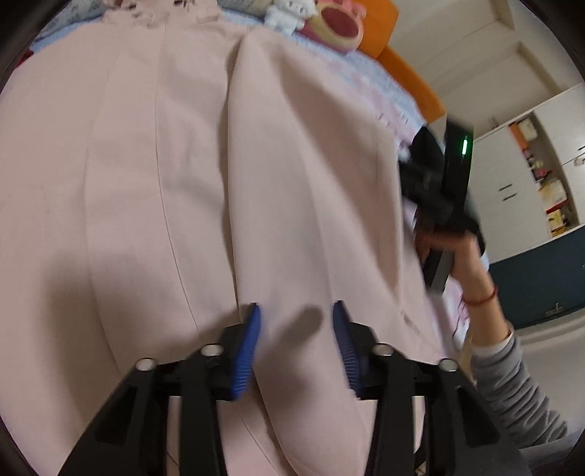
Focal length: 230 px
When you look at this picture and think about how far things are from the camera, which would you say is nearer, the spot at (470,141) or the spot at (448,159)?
The spot at (470,141).
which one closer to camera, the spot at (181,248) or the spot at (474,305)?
The spot at (181,248).
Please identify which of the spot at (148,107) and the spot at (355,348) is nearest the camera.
The spot at (355,348).
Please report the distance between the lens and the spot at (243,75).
16.8 centimetres.
